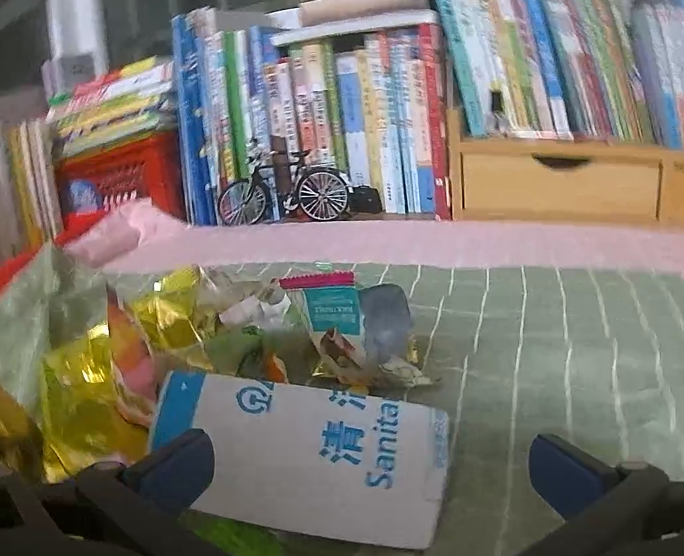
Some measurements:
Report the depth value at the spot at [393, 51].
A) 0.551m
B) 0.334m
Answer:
A
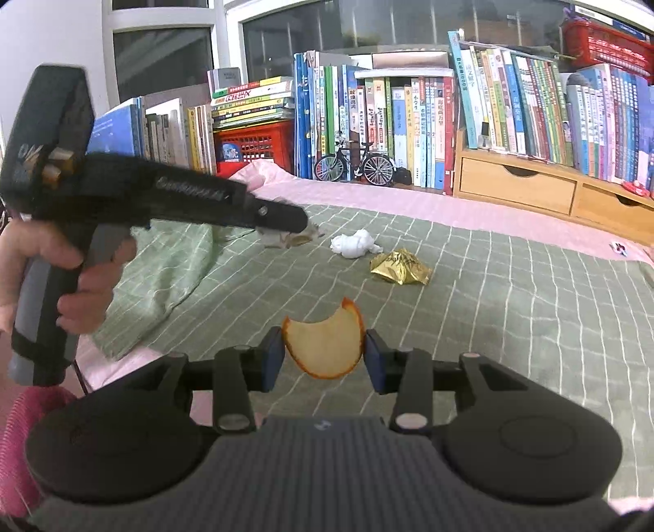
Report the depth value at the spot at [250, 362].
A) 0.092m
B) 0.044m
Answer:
A
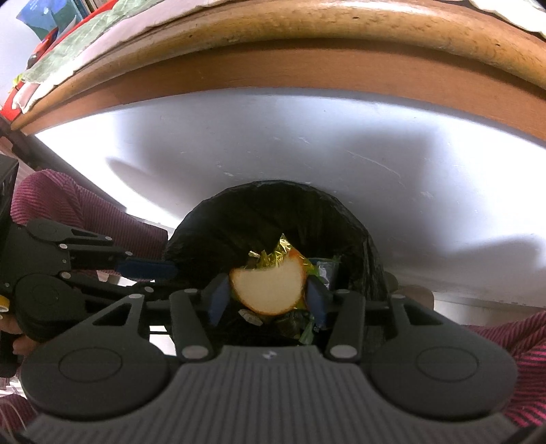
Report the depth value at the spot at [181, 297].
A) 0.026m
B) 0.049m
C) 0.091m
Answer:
C
